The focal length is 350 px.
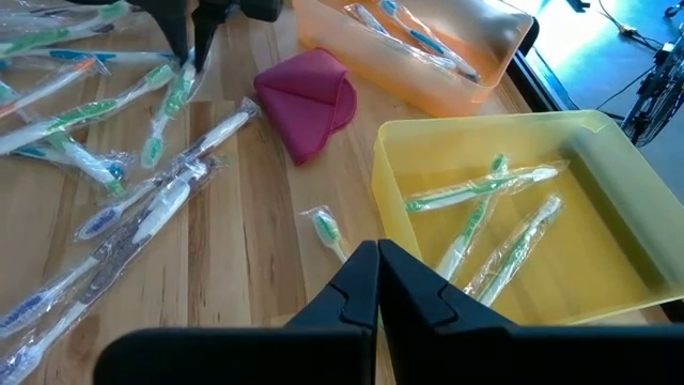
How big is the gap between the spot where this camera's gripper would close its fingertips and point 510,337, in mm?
75

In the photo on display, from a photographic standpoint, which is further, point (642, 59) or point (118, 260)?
point (642, 59)

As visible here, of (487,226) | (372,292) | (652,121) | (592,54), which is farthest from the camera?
(592,54)

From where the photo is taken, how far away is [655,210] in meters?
0.316

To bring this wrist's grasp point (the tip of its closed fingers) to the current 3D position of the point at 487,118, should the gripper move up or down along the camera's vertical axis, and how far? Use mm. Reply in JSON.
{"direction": "up", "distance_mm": 86}

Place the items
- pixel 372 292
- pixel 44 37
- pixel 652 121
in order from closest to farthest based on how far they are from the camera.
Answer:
1. pixel 372 292
2. pixel 44 37
3. pixel 652 121

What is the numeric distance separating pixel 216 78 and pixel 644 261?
0.471m

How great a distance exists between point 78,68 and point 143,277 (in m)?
0.239

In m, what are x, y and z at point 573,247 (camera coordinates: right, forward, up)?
(0.218, 0.333, -0.054)

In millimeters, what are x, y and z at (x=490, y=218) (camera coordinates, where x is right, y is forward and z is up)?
(136, 333, -26)

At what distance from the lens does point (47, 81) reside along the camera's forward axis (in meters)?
0.331

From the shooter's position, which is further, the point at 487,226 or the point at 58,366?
the point at 487,226

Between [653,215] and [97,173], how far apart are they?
1.622 feet

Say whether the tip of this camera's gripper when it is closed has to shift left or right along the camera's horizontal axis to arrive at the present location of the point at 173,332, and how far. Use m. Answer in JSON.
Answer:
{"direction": "left", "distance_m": 0.028}

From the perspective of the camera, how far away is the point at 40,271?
0.813 feet

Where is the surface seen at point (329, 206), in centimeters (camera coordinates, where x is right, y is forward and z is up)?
(-1.8, 31.6, -1.4)

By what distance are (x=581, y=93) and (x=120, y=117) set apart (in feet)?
7.540

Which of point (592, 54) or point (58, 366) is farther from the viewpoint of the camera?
point (592, 54)

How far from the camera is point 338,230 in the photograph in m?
0.300

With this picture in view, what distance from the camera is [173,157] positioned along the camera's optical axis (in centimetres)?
31.5

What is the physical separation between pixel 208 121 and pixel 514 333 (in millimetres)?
359

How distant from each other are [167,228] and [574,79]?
2.391 meters

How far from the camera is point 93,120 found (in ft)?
1.044

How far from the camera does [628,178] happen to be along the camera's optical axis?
33.5 centimetres

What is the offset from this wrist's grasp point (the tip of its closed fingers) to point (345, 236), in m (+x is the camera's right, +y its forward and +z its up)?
(-0.014, 0.194, -0.021)

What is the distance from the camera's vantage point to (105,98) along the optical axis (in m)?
0.337

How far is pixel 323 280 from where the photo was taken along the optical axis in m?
0.279
